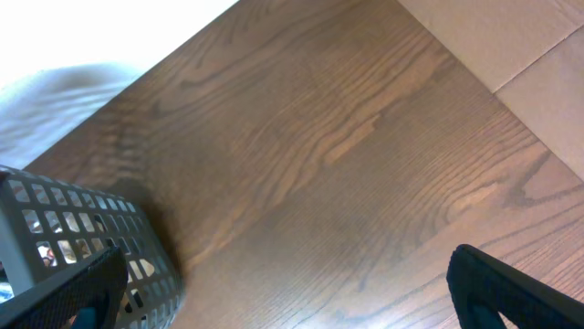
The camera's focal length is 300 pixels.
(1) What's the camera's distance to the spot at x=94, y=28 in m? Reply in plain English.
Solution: Maybe 0.433 metres.
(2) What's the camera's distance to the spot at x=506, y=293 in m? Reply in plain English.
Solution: Maybe 0.072 metres.
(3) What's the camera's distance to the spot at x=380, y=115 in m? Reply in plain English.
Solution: Maybe 0.483 metres.
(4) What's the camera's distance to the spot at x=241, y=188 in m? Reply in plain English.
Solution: Maybe 0.497 metres.
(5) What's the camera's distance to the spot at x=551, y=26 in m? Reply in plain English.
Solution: Maybe 0.463 metres.
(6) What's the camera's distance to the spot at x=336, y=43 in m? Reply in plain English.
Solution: Maybe 0.515 metres.
